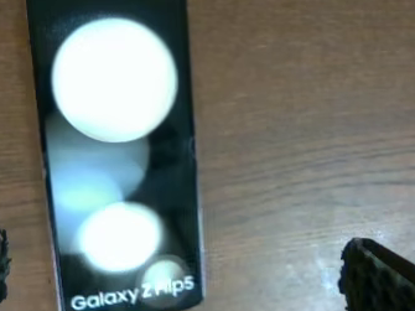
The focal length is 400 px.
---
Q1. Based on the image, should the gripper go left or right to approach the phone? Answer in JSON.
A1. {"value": "left"}

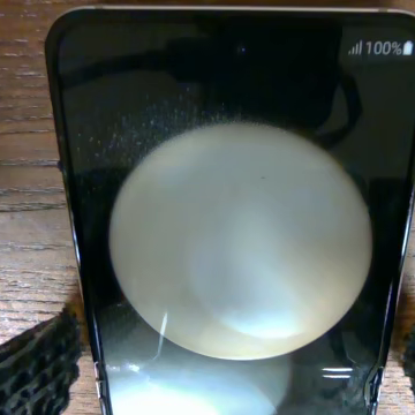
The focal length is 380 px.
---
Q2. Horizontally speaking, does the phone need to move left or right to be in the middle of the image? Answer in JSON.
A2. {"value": "left"}

